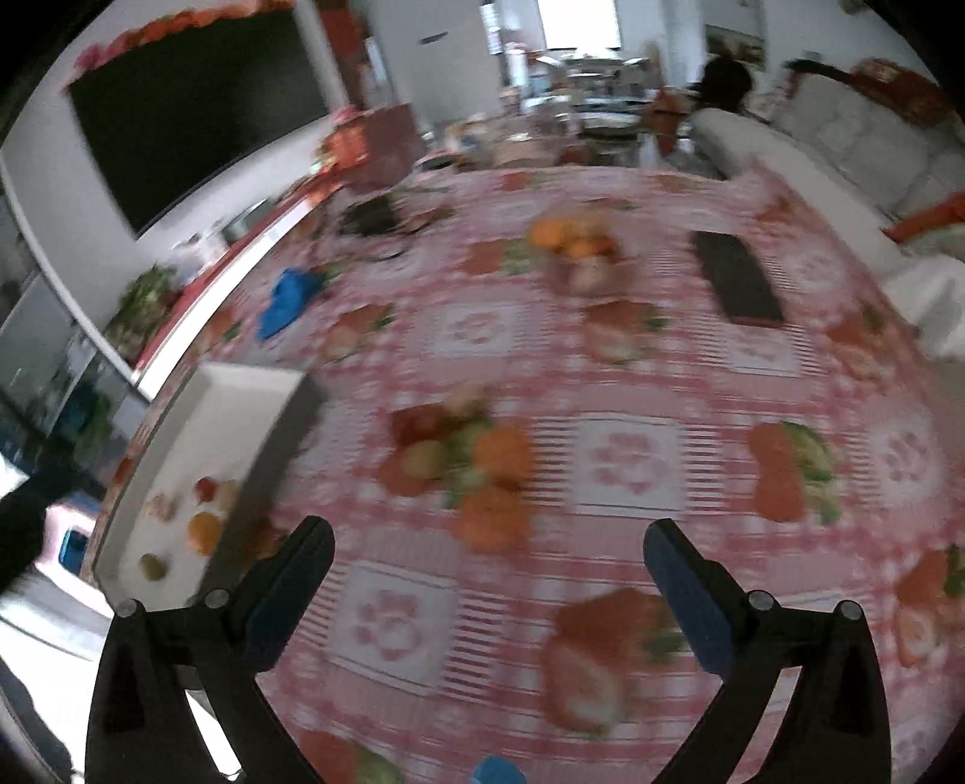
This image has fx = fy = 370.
Sweeping your gaze from the left side of the picture, which of the orange near x=504, y=450 or the red fruit near x=205, y=485 would you notice later?
the orange
If the arm must approach the orange near x=504, y=450 from the side without crossing over the red fruit near x=205, y=485 in the image, should it come from the right or left?
right
